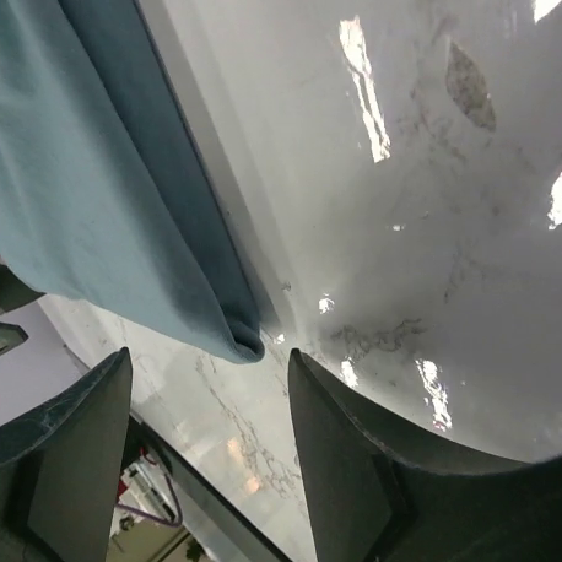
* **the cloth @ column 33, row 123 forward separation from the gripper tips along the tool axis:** 2.9 inches
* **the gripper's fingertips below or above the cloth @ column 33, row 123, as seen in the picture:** below
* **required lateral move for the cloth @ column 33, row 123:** left
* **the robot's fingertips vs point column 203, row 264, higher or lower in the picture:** lower
